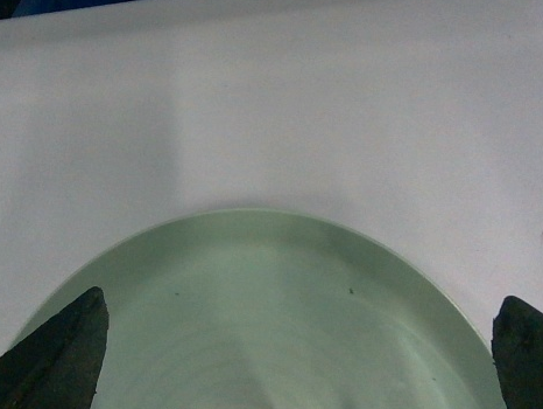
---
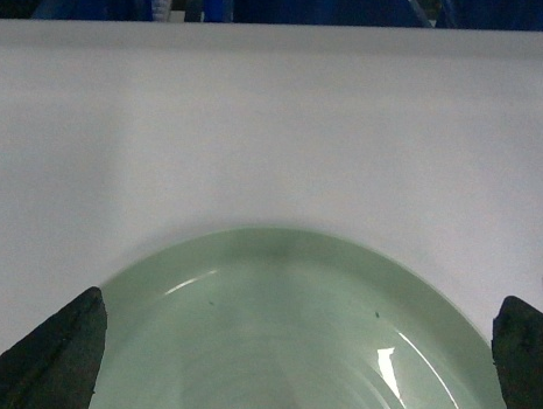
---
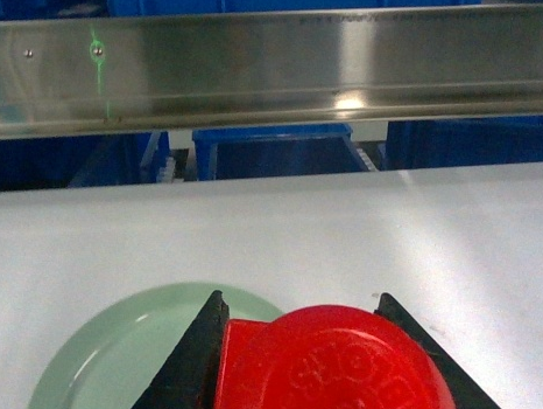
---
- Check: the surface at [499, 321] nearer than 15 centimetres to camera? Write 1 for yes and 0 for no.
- 0
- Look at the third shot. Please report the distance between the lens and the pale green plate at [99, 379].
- Maybe 30.5 centimetres.
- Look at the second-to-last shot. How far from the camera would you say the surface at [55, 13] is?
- 38.5 centimetres from the camera.
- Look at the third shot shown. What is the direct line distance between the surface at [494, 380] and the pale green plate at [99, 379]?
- Approximately 26.2 centimetres.
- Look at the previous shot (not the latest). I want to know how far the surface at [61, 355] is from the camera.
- Somewhere near 8.1 centimetres.
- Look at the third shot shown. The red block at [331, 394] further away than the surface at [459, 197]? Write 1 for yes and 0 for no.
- 0
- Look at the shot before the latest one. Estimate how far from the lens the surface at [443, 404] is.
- The camera is 17.4 centimetres from the surface at [443, 404].
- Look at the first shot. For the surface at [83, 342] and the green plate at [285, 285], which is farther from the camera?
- The green plate at [285, 285] lies farther out.
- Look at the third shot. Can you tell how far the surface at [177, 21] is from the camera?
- It's about 36.4 centimetres away.
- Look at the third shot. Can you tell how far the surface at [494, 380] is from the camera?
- Depth: 31.7 centimetres.
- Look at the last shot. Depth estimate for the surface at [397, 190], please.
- Close to 48.4 centimetres.
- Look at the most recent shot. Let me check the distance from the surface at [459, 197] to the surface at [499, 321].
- Around 15.3 centimetres.
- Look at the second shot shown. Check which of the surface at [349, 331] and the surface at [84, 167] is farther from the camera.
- I'd go with the surface at [84, 167].
